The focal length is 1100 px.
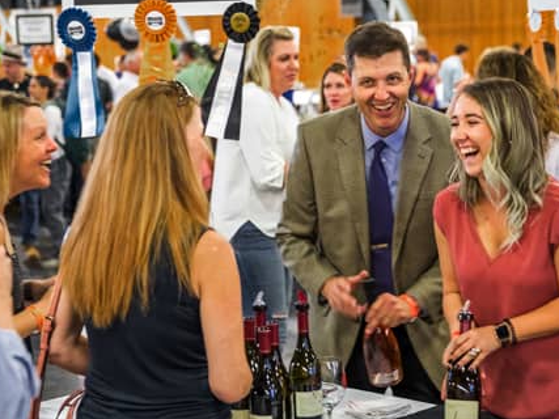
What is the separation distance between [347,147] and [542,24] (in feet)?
4.95

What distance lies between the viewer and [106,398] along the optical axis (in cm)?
205

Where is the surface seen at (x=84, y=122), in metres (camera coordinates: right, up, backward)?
(-0.59, 0.26, -3.28)

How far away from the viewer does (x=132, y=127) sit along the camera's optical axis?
6.69 ft

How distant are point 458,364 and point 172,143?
2.52 feet

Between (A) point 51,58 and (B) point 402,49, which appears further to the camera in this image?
(A) point 51,58

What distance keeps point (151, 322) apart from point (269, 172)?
2.43m

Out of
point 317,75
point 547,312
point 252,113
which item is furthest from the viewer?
point 317,75

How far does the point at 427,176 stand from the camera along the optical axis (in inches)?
116

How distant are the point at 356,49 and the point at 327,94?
97.0 inches

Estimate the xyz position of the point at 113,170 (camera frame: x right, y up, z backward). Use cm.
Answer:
(-31, 7, -204)

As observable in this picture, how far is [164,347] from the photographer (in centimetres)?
200

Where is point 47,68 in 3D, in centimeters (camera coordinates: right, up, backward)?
(-279, 169, -1312)

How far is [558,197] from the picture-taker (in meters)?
2.40

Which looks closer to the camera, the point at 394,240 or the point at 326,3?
the point at 394,240

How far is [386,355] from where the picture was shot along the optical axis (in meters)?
2.71

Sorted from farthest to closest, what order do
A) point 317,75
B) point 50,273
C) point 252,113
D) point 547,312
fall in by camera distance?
1. point 317,75
2. point 50,273
3. point 252,113
4. point 547,312

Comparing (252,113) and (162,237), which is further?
(252,113)

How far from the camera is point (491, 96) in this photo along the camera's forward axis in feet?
8.08

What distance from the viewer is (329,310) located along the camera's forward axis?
3025 millimetres

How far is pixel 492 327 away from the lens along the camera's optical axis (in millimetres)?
2338

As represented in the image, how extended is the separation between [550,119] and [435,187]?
44cm

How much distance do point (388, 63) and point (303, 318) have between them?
0.83m
